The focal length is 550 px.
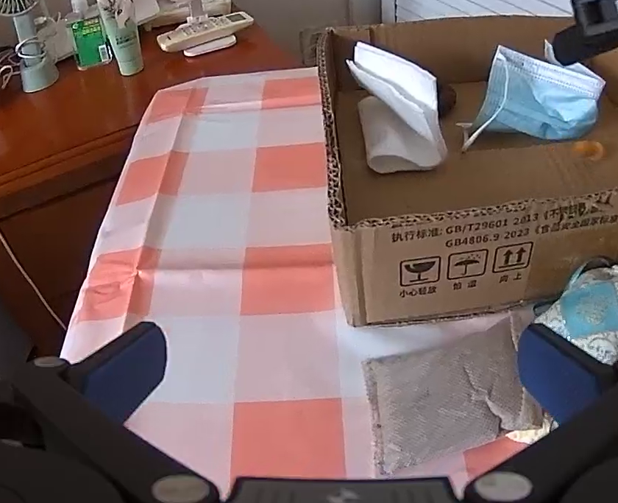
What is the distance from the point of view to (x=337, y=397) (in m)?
0.278

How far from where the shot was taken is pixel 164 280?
339 millimetres

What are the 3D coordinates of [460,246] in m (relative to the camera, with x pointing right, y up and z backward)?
(0.073, 0.002, -0.259)

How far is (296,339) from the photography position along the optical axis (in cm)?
30.6

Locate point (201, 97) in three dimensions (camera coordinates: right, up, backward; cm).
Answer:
(-10.5, 14.5, -50.5)

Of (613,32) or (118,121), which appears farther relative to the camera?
(118,121)

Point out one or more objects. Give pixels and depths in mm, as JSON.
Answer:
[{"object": "patterned blue pouch", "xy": [599, 308], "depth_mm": 246}, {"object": "grey cloth", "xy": [437, 403], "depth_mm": 245}, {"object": "cardboard box", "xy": [555, 219], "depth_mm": 251}, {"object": "wooden nightstand", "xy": [54, 138], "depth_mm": 596}]

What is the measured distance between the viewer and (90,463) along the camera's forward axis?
6.8 cm

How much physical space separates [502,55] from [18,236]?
57.3 cm

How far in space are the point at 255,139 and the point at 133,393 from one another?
1.147 ft

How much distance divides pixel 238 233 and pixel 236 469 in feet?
0.542

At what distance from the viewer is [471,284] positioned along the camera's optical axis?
280 millimetres

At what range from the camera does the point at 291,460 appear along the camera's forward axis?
10.04 inches

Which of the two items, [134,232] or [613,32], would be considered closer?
[613,32]

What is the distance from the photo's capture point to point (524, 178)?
34.9cm

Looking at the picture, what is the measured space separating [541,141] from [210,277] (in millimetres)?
258

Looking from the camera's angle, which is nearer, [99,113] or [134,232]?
[134,232]

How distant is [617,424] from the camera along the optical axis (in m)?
0.070
